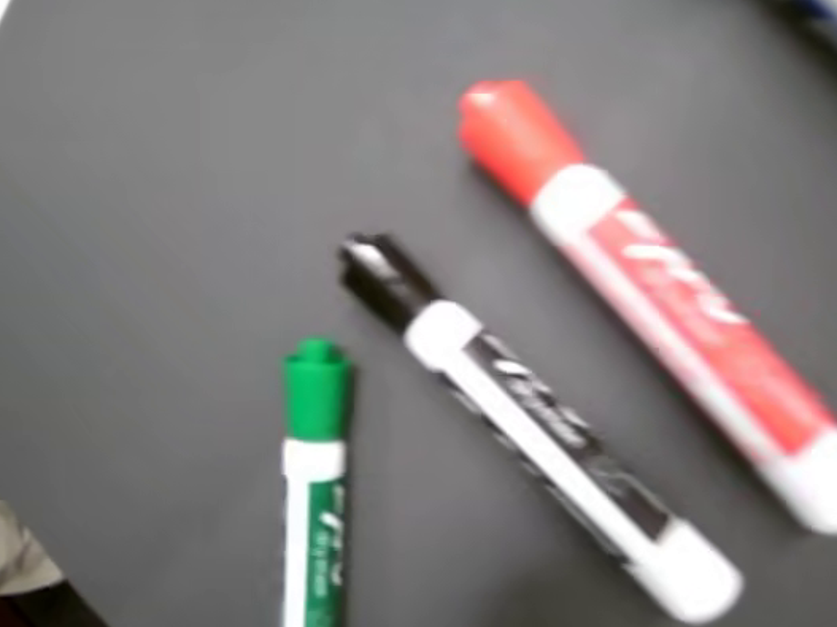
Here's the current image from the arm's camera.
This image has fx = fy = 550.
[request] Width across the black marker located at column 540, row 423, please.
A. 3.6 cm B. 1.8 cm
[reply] B.
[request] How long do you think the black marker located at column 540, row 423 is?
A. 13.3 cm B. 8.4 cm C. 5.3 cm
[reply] A.
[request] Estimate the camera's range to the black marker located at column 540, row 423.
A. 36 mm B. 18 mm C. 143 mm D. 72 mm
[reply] C.
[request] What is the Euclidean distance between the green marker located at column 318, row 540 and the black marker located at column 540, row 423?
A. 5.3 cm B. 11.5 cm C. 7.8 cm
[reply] C.
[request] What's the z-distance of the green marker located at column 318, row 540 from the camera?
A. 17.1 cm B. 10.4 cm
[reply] A.
